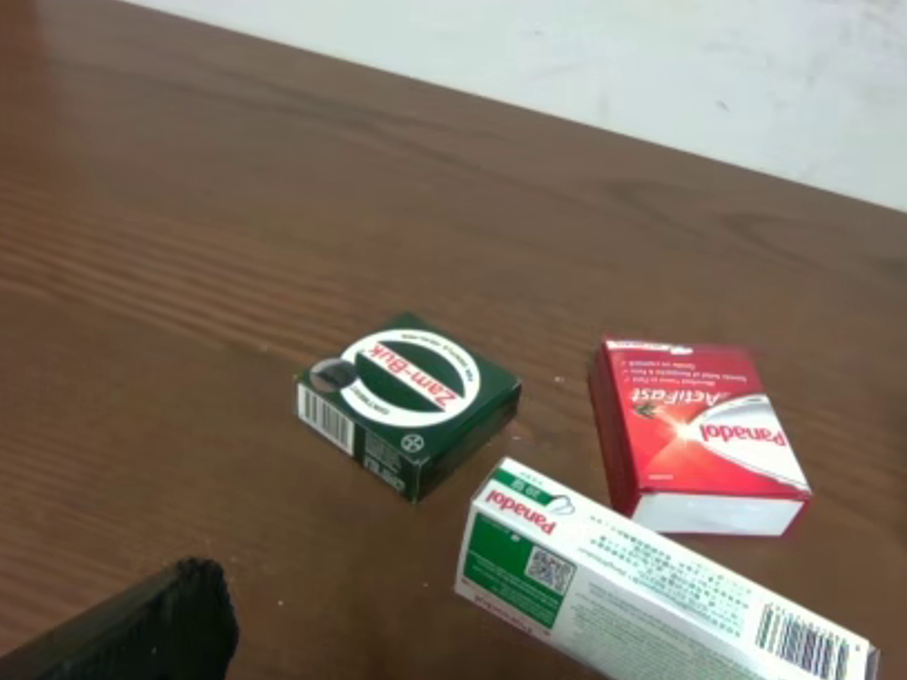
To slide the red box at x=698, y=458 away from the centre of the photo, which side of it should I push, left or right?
left
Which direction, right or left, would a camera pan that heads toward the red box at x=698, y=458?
right
